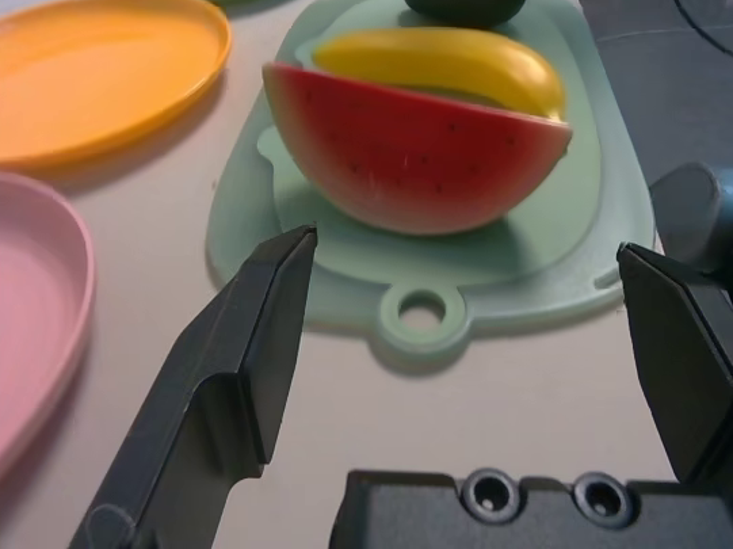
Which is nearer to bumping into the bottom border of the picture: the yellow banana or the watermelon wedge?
the watermelon wedge
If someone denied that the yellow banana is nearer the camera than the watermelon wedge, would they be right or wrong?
right
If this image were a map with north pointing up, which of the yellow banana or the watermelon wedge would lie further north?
the yellow banana
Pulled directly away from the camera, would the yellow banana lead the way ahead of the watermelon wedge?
yes
